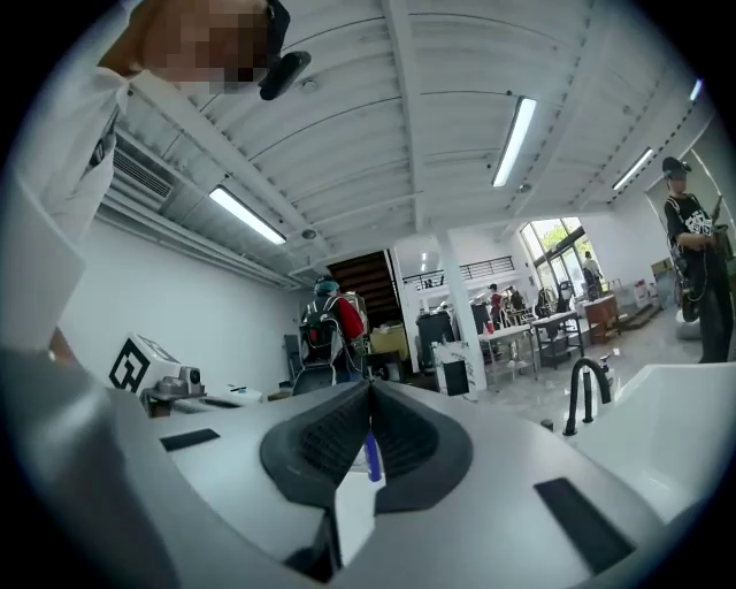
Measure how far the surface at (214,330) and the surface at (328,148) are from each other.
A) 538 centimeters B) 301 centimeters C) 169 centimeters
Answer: B)
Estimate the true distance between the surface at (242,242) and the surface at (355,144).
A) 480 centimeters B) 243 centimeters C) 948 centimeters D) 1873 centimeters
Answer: B)
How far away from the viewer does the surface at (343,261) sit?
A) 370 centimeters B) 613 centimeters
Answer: A)
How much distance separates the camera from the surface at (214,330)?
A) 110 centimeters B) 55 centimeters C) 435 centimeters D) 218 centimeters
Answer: D)
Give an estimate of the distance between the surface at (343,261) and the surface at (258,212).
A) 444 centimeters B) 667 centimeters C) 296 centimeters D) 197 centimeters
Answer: D)
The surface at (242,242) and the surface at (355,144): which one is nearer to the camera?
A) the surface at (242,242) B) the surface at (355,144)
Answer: B)
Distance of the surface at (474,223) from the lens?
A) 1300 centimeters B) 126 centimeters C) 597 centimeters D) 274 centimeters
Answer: D)
